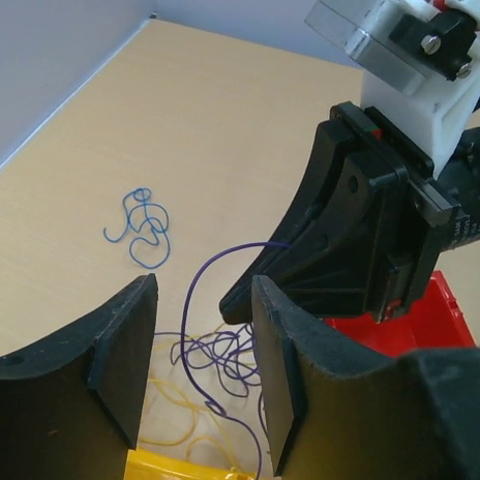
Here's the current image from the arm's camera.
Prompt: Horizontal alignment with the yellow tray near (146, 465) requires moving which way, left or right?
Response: Left.

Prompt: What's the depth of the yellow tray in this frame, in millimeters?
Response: Approx. 286 mm.

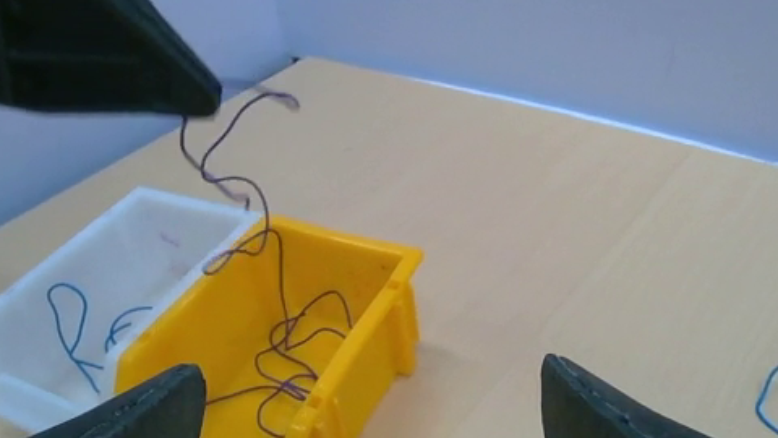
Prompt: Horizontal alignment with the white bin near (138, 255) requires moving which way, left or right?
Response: Left.

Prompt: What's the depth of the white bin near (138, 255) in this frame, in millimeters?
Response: Approx. 455 mm.

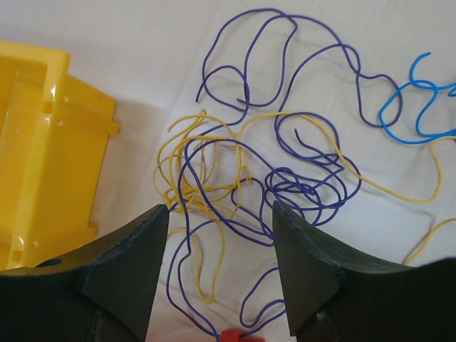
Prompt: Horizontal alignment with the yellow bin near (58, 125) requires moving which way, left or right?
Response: Left.

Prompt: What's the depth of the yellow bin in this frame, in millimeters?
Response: Approx. 169 mm.

